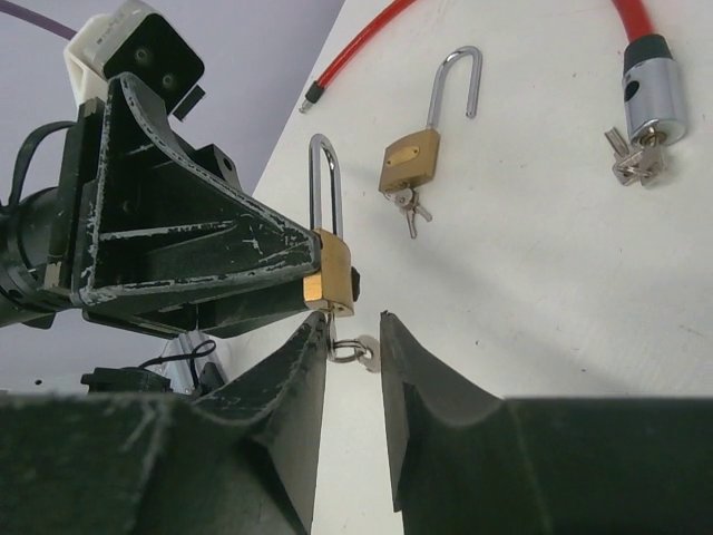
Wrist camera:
TCP lateral offset to the brass padlock at (x=328, y=287) (centimeters; count right as positive) ... -0.9
the small silver key at (x=407, y=201) L/R ... right
the brass padlock at (x=328, y=287) depth value (centimeters) ... 14.7
camera range to the small silver key at (x=407, y=201) (centimeters) ... 36.5
